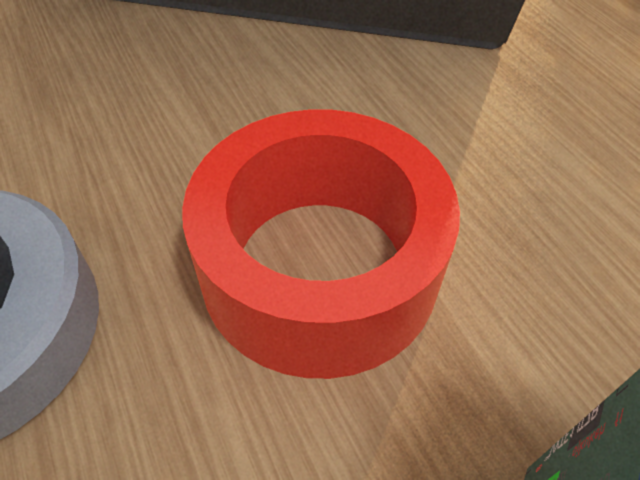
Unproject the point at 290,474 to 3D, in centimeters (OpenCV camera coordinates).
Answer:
(-1.1, 8.7, 20.8)

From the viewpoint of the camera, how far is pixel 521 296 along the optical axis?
25.5cm

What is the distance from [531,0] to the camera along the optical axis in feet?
1.320

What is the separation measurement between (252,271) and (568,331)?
0.464ft

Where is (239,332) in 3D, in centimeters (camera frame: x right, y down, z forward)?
(-3.1, 3.6, 21.9)

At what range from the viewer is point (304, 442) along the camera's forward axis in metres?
0.215

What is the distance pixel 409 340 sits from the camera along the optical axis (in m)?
0.235

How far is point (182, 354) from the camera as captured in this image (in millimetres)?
236

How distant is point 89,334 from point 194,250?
2.52 inches

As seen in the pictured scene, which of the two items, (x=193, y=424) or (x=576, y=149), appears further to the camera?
(x=576, y=149)

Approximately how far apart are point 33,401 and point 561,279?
0.749 feet

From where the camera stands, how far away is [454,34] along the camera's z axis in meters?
0.359

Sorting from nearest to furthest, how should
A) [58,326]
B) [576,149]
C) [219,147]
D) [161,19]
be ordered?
[58,326] → [219,147] → [576,149] → [161,19]

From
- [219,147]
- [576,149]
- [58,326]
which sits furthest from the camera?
[576,149]

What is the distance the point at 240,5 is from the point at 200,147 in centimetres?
12.3

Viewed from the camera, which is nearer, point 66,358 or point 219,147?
point 66,358

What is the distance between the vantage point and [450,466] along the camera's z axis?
211mm

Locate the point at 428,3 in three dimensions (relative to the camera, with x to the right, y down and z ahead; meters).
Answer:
(0.064, -0.140, 0.334)

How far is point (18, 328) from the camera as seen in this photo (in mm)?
204

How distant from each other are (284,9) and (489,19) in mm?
130

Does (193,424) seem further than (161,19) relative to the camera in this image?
No

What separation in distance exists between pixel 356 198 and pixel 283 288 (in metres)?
0.089

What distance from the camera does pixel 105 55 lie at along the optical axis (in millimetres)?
358
